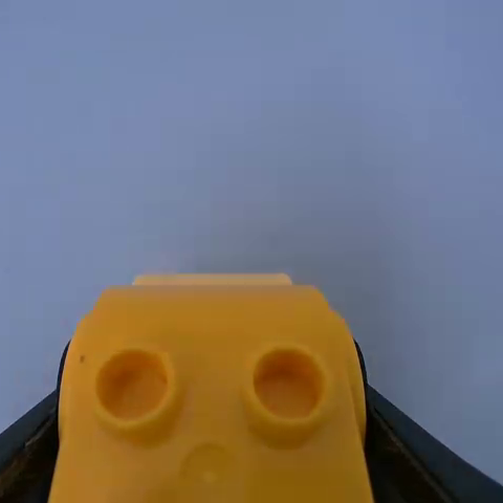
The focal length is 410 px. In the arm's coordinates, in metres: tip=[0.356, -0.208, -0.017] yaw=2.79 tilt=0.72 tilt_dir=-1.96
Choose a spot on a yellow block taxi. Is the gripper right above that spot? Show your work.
Yellow block taxi: at (208, 461)
Where the gripper would land: (214, 407)
Gap right in the image ≈ -0.001 m
Gap up in the image ≈ -0.005 m
Image right, in the arm's axes = (cos(yaw), sin(yaw)) = (cos(2.79), sin(2.79)) = (-0.939, 0.344)
Image up, in the arm's axes = (-sin(yaw), cos(yaw)) = (-0.344, -0.939)
Move = gap right * image right + gap up * image up = -0.001 * (-0.939, 0.344) + (-0.005) * (-0.344, -0.939) = (0.003, 0.004) m
New position = tip + move = (0.356, -0.208) + (0.003, 0.004) = (0.359, -0.204) m
Distance to move = sqrt(0.003^2 + 0.004^2) = 0.005 m
Lined up (within 0.02 m)? 0.005 < 0.02, so yes
